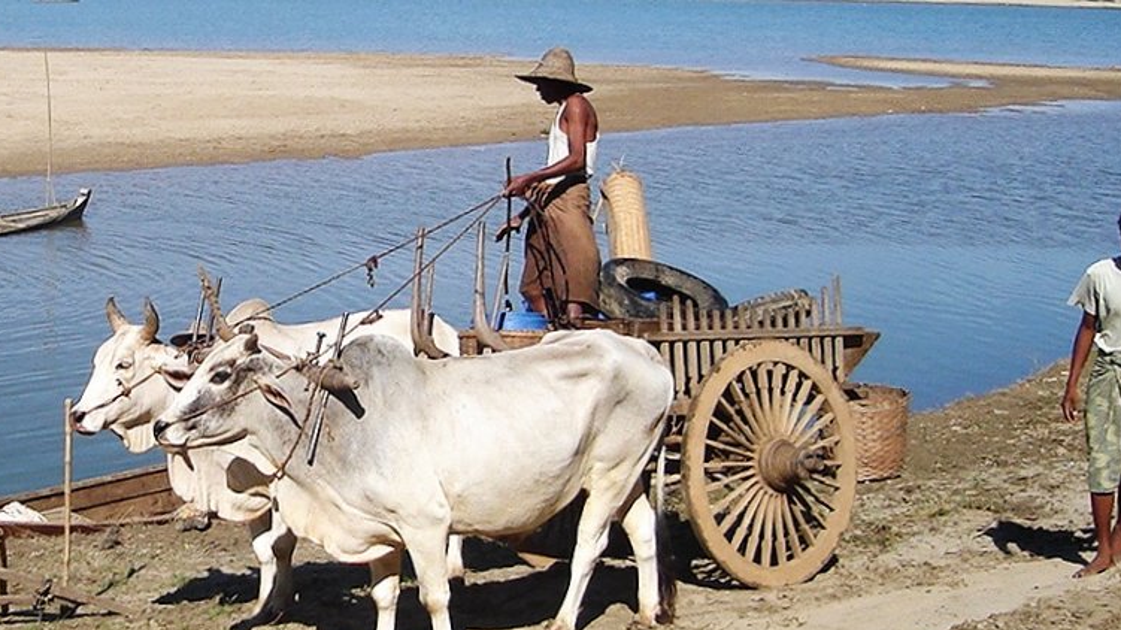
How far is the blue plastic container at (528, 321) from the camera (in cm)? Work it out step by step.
Endpoints: (501, 324), (549, 324)
True size ~ 26.9 cm
Size in the image = 549 - 501 = 48 px
Focal length ~ 1730 px
Distance from the camera = focal length * true size / size in the image = 1730 * 26.9 / 48 = 969.5 cm
